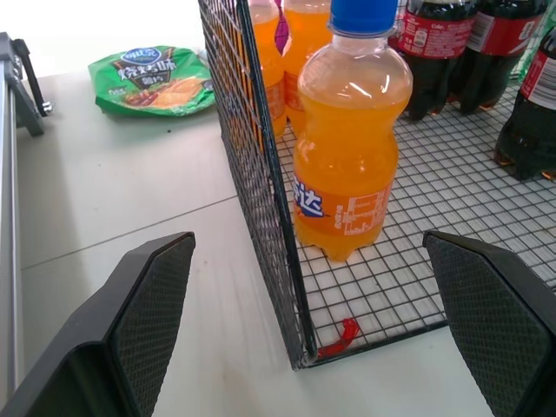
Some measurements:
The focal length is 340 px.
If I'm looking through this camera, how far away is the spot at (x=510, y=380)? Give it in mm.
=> Roughly 66 mm.
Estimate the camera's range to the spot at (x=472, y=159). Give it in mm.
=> Roughly 322 mm.
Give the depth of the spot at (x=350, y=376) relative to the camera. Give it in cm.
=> Roughly 18.6 cm.
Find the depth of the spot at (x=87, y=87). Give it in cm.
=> Roughly 44.3 cm.
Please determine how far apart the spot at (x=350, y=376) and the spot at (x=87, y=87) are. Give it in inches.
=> Roughly 18.1 in.
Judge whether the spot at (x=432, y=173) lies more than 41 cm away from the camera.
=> No.
